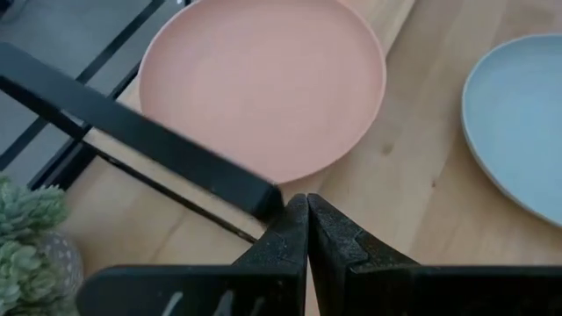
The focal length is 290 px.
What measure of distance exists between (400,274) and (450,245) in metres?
0.230

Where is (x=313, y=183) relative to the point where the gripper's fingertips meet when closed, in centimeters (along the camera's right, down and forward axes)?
(1.7, 0.2, 14.7)

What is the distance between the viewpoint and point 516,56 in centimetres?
27.4

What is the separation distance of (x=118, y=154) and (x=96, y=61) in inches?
58.53

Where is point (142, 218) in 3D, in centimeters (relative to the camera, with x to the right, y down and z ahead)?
(-12.7, 5.2, 25.5)

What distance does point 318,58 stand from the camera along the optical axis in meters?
0.251

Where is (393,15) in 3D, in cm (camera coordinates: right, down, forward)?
(10.5, -13.9, 26.9)

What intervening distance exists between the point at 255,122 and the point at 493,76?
233 millimetres

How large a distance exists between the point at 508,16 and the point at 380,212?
27.7 centimetres

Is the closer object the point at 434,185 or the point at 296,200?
the point at 296,200

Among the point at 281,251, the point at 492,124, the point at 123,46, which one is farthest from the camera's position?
the point at 123,46

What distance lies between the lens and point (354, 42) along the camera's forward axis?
25.2cm

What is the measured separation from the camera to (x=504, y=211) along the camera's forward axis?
0.236 metres

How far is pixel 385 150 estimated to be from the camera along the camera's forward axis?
0.264m

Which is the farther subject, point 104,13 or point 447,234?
point 104,13

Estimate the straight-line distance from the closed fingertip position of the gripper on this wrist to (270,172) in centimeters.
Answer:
10.8

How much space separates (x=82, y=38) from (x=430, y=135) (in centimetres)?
190.0

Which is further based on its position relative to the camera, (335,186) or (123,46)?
(123,46)

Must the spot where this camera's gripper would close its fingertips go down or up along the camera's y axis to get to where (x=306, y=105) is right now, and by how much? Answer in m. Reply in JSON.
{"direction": "up", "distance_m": 0.065}

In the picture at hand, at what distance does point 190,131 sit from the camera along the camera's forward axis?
0.758ft

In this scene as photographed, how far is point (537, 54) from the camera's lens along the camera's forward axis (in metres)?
0.275

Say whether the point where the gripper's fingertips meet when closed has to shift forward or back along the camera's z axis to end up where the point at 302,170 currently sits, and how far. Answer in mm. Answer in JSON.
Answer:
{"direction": "forward", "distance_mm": 104}

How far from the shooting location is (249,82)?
9.72 inches

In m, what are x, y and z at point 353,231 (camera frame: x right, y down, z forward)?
(0.018, 0.018, 0.073)

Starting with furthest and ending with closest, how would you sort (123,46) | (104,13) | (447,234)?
1. (104,13)
2. (123,46)
3. (447,234)

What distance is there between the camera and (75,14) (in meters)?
1.630

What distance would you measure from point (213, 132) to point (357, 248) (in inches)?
7.37
